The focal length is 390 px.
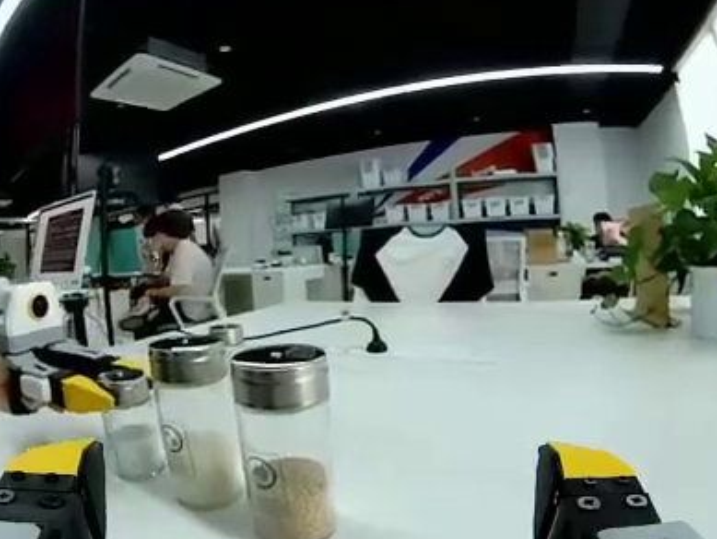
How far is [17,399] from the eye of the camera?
0.788 ft

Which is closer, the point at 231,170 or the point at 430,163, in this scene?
the point at 430,163

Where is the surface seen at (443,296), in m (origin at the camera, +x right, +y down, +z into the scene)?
(0.274, 0.085, 1.236)

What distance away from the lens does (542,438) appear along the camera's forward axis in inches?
12.00

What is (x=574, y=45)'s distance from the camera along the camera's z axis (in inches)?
113.88

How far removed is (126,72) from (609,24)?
13.737 feet

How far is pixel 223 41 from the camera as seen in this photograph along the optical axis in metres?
2.672

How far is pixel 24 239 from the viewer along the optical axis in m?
4.459

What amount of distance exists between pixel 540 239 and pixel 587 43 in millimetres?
2058

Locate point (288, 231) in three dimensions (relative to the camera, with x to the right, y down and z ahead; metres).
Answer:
(-1.052, -0.573, 5.795)

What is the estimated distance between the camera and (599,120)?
14.223ft

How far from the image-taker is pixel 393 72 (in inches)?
144.97

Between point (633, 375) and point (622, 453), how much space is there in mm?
217

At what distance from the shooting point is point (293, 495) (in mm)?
187

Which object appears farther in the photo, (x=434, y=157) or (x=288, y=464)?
(x=434, y=157)

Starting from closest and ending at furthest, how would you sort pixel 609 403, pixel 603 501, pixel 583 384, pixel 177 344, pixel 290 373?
pixel 603 501, pixel 290 373, pixel 177 344, pixel 609 403, pixel 583 384

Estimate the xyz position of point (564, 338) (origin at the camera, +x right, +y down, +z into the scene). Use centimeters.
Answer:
(38.9, 12.6, 64.9)

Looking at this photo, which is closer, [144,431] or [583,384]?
[144,431]

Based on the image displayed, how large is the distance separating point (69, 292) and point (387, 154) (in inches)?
203.81

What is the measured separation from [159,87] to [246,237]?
3269 millimetres

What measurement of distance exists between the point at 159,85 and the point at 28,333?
3.377 metres

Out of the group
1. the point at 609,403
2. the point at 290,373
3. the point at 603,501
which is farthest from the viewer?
the point at 609,403

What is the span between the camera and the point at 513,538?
0.183 m
